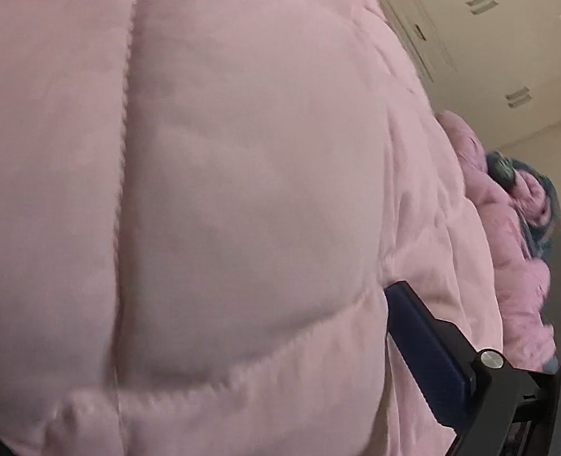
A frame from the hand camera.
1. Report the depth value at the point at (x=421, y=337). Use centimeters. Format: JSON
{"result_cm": 9.2}
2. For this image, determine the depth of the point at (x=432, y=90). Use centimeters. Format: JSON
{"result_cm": 227.2}
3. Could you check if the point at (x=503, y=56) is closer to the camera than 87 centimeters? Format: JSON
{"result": false}
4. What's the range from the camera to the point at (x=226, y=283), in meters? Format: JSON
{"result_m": 0.061}
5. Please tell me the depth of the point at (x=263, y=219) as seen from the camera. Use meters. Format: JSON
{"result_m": 0.065}
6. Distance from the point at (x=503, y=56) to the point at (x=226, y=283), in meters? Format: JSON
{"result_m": 2.754}
